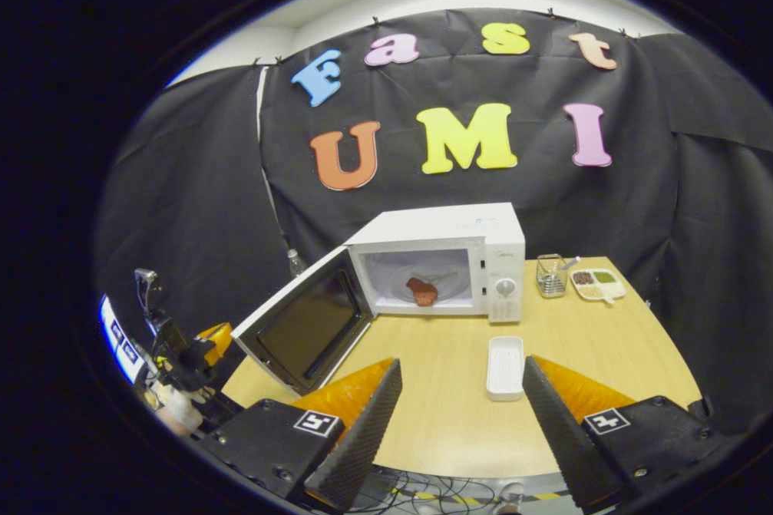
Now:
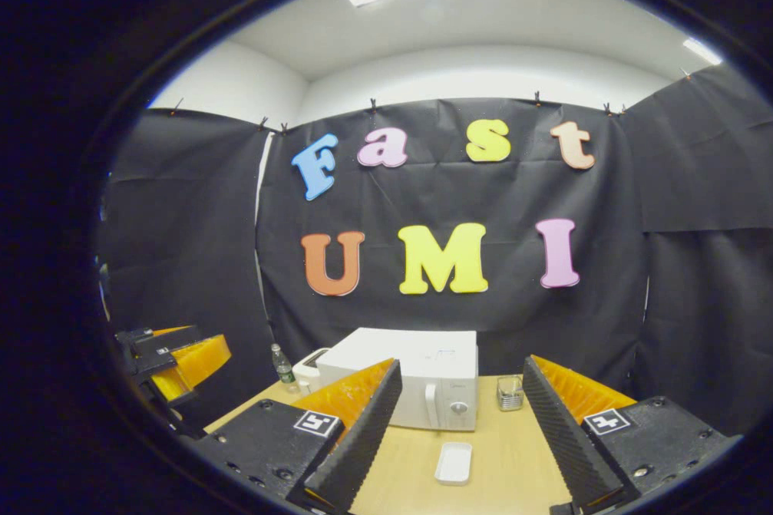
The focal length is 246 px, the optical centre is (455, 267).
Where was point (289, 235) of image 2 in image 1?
[296, 142]
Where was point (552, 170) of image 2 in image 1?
[575, 65]
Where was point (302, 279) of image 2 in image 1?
[315, 180]
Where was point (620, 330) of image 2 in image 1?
[649, 225]
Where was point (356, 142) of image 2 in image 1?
[361, 50]
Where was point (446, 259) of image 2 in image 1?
[471, 137]
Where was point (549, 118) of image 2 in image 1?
[565, 28]
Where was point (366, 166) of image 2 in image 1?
[375, 65]
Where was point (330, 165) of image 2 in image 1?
[335, 73]
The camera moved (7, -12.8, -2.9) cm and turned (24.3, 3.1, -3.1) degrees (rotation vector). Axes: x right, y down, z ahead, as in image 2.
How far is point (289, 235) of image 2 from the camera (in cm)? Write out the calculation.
Match in image 1: (296, 142)
Lens distortion: too large to triangulate
Depth by eye ≈ 99.2 cm
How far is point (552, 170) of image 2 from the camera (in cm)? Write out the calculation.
Match in image 1: (575, 65)
Lens distortion: too large to triangulate
Depth by eye ≈ 94.4 cm
